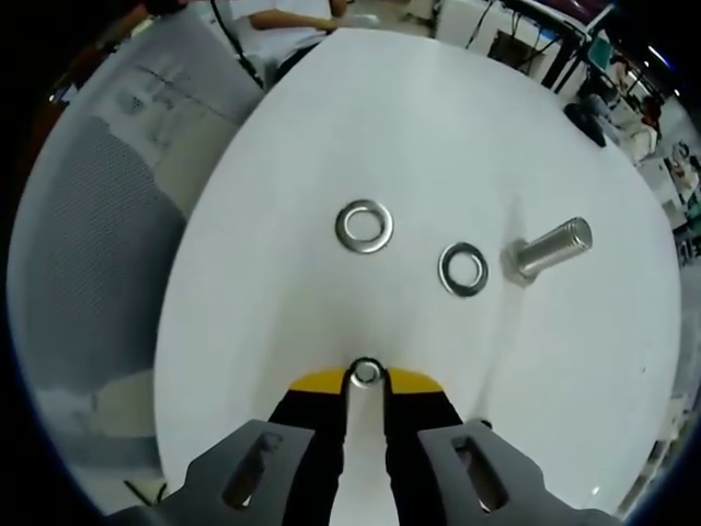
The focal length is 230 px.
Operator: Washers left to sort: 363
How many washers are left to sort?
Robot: There are 363 washers left to sort.
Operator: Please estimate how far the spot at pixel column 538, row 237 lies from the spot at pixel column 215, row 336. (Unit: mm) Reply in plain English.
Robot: Around 247 mm, point to point.
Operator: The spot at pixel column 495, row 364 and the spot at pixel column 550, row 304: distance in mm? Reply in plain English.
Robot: The distance is about 68 mm.
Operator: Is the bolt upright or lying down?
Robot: Upright, standing on its head
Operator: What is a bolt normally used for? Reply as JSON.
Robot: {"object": "bolt", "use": "fastening parts together"}
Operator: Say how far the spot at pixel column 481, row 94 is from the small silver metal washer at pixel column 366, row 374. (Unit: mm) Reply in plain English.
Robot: Around 307 mm.
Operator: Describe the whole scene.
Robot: A gripper with yellow-tipped fingers reaches over a white table holding some metal hardware. There is a chair with a mesh surface to the left, and people and equipment can be seen in the background of the room.
